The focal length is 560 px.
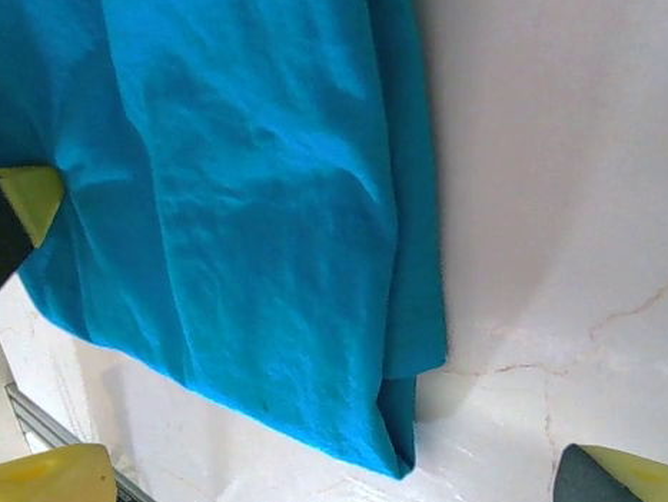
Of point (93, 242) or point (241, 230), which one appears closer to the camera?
point (241, 230)

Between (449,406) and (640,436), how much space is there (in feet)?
0.204

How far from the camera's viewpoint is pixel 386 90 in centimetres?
15.5

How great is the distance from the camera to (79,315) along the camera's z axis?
29.3cm

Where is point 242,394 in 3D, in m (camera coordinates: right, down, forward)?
(-0.037, 0.058, 0.224)

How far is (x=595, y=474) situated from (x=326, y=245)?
10.7 centimetres

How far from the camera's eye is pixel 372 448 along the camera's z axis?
7.49 inches

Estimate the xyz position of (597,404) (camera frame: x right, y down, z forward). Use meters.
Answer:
(0.074, 0.043, 0.157)

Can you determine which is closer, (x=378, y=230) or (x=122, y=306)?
(x=378, y=230)

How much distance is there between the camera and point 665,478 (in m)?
0.077

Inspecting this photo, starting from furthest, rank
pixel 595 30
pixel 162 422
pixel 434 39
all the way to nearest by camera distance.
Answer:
pixel 162 422 > pixel 434 39 > pixel 595 30

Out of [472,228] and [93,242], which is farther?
[93,242]

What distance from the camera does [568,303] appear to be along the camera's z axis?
0.153 m

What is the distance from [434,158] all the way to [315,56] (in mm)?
46

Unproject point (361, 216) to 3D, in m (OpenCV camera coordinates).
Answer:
(0.008, -0.010, 0.162)

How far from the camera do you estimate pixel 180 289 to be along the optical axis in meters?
0.229

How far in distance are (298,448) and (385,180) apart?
171mm

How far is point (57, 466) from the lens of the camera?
7.8cm

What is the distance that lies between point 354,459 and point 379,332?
6.1 centimetres

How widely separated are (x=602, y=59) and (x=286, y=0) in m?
0.079

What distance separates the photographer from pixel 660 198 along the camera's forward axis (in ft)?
0.425

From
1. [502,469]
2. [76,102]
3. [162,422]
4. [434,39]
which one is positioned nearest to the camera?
[434,39]

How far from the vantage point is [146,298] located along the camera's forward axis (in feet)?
0.835
